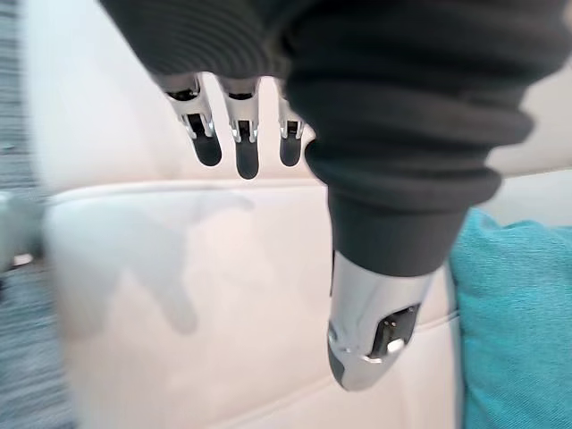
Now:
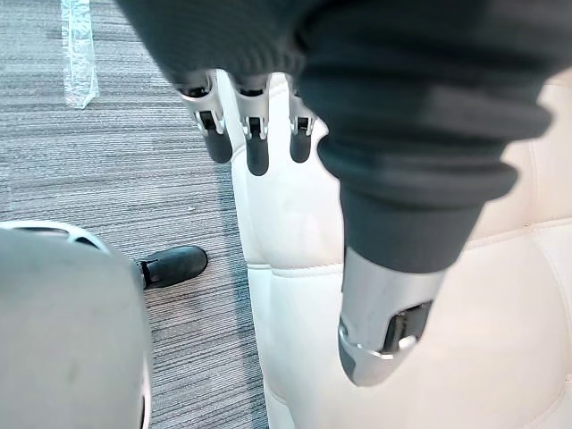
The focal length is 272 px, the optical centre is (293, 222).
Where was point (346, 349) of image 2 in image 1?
on the gripper
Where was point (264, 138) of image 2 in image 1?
moved
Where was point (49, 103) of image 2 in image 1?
out of view
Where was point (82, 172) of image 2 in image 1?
out of view
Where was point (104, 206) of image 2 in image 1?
out of view
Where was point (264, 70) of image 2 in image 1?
on the gripper
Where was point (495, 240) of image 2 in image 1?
hidden
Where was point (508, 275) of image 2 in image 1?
hidden
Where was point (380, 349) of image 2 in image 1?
on the gripper
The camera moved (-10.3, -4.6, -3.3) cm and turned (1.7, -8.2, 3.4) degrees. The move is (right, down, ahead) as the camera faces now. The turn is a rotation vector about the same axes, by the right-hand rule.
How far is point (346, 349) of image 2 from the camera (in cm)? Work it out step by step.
Same point in image 1: it moves with the camera, so can't triangulate
Depth ≈ 8.5 cm
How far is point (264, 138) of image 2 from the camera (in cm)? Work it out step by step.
Same point in image 1: it moved, so can't triangulate
Depth ≈ 17.3 cm
